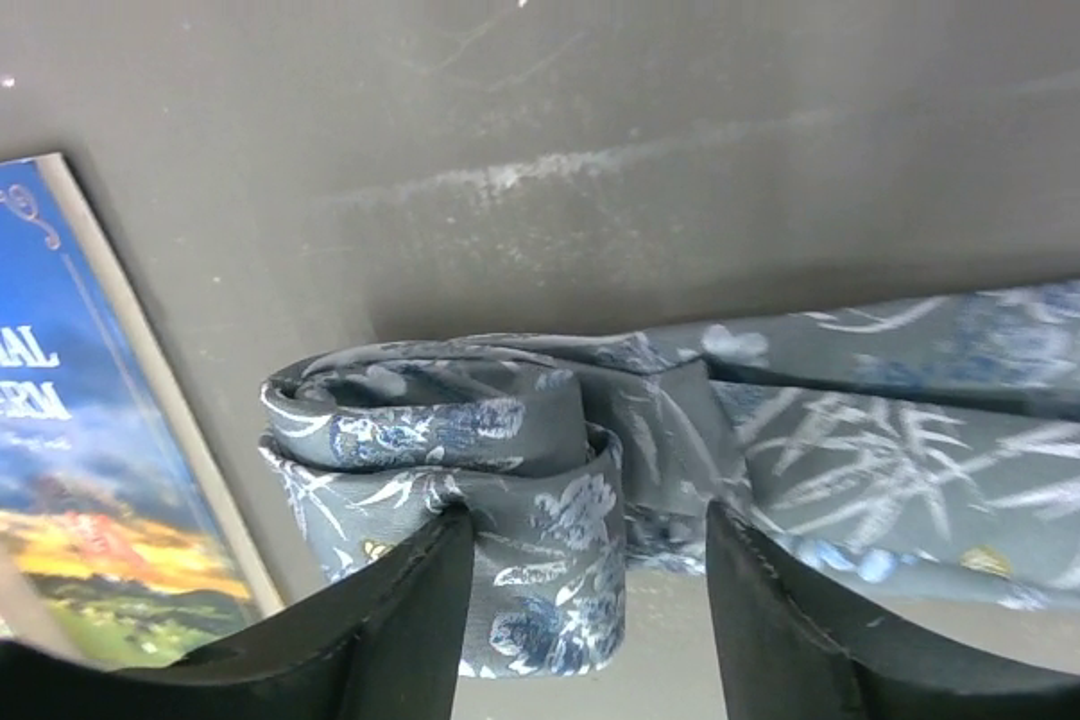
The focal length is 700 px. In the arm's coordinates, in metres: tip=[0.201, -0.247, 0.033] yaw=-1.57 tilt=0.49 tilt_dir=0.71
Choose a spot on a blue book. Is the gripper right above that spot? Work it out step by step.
Blue book: pixel (129, 559)
Where the gripper would land: (586, 521)
Offset right in the image ≈ -0.189 m
Offset up in the image ≈ -0.076 m
Image right, in the arm's axes = (cos(yaw), sin(yaw)) = (cos(-1.57), sin(-1.57)) = (0.001, -1.000)
Image up, in the arm's axes = (-sin(yaw), cos(yaw)) = (1.000, 0.001)
Move = offset right × image right + offset up × image up = -0.189 × (0.001, -1.000) + (-0.076) × (1.000, 0.001) = (-0.076, 0.189) m
Target = tip + move = (0.201, -0.247) + (-0.076, 0.189) = (0.125, -0.058) m
Length of the move = √((-0.076)² + 0.189²) = 0.204 m
Lined up (within 0.02 m)? 0.204 ≥ 0.02, so no
